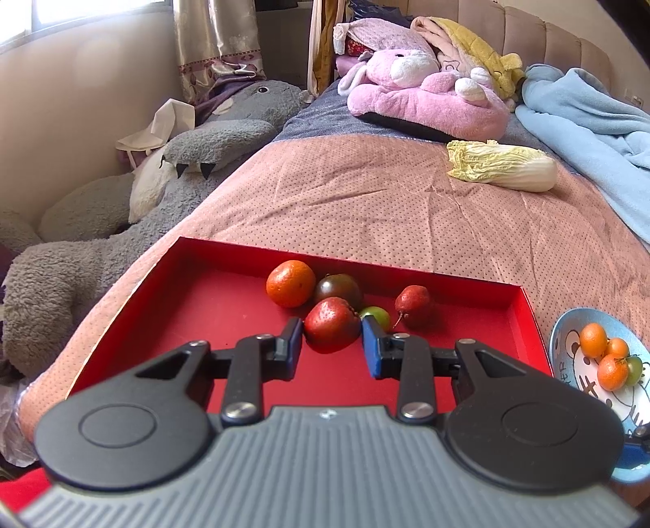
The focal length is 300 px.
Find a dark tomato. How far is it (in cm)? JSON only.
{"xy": [341, 286], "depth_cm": 23.2}
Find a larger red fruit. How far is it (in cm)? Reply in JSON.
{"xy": [331, 325], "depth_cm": 13.7}
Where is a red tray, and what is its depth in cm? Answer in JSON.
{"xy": [194, 301], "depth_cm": 24.3}
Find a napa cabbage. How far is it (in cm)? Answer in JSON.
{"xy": [502, 167], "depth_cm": 42.3}
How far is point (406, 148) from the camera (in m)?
0.512
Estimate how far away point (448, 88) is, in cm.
51.8
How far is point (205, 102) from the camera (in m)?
1.095
